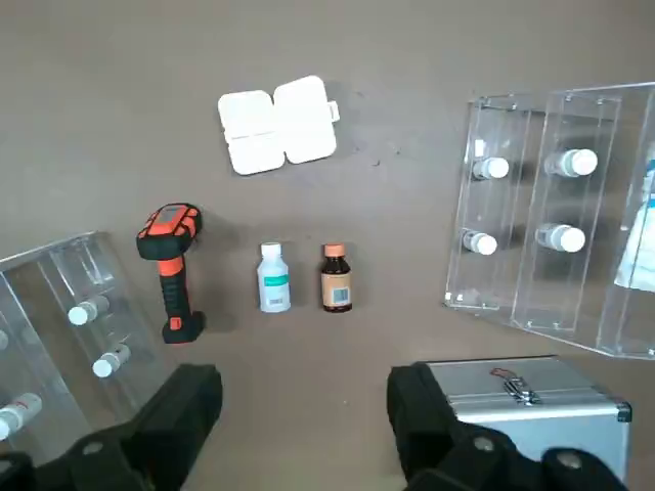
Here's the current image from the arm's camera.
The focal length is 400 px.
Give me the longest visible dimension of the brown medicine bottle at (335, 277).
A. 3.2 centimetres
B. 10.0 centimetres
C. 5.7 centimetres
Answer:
B.
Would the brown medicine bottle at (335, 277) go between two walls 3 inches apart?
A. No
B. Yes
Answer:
B.
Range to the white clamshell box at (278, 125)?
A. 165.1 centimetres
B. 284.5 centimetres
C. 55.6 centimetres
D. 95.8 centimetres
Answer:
C.
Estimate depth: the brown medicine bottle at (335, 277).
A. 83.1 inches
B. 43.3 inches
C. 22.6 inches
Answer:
C.
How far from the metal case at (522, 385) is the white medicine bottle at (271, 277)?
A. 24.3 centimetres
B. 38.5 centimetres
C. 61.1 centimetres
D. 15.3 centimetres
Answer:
B.
